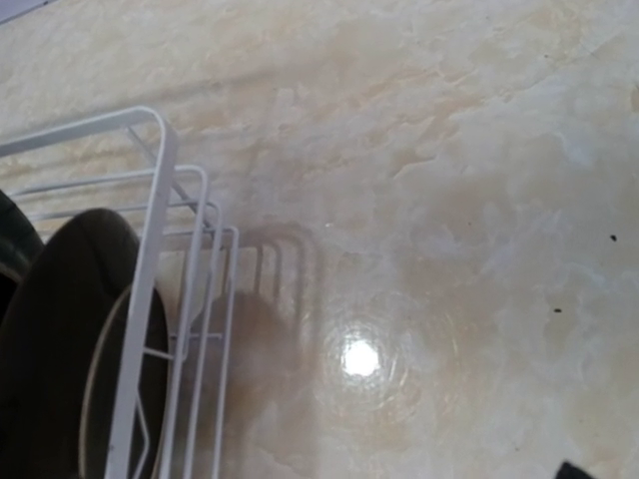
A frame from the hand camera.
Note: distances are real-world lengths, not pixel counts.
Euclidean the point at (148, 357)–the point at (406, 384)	12 centimeters
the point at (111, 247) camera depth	18 centimeters
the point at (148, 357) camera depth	22 centimeters
